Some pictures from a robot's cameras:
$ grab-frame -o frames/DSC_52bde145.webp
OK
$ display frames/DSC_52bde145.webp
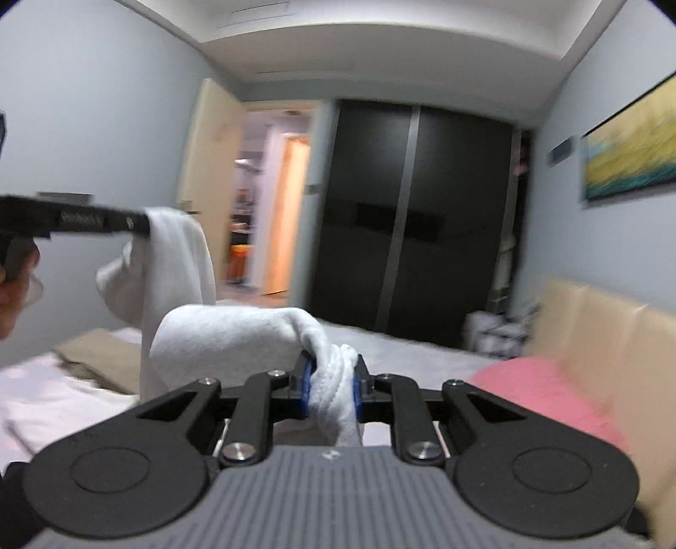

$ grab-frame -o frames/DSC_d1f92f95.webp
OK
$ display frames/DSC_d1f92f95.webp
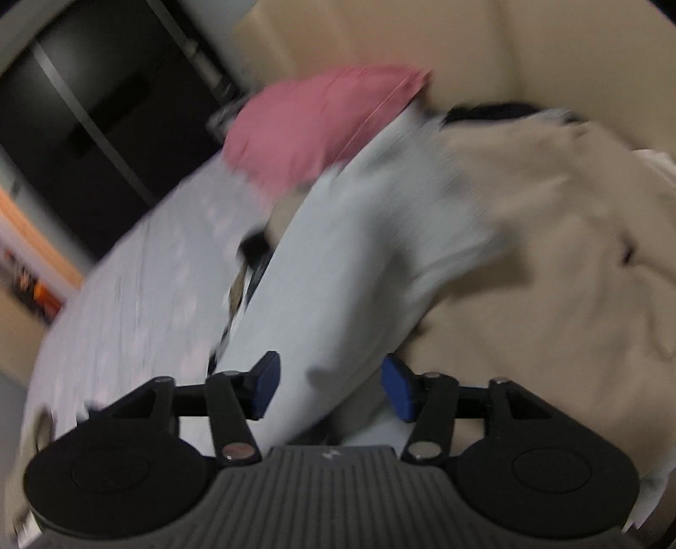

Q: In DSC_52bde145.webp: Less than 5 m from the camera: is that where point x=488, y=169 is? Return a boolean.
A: True
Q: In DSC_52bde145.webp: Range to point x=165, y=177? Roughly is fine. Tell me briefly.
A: 2.0 m.
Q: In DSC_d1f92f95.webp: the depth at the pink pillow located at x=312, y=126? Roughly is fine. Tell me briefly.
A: It's 0.6 m away.
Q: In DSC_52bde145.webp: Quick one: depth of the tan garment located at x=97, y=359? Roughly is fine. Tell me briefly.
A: 0.8 m.
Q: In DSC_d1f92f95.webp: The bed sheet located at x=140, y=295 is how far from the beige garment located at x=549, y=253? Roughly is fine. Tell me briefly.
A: Approximately 0.9 m.
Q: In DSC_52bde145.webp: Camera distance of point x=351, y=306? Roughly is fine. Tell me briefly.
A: 2.6 m from the camera.
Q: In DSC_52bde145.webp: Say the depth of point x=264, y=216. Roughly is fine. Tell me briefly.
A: It's roughly 3.3 m from the lens.
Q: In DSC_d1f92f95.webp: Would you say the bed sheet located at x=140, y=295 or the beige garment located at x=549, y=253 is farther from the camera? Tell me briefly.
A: Farther: the bed sheet
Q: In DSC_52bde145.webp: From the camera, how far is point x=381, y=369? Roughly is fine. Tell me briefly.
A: Close to 1.3 m.
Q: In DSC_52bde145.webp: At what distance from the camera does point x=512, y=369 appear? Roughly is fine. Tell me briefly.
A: Somewhere near 1.1 m.
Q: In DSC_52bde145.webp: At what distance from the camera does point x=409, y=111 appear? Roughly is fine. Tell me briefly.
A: Depth: 2.2 m.
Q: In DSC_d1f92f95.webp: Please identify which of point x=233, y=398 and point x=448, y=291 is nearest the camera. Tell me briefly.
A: Point x=233, y=398, I think.
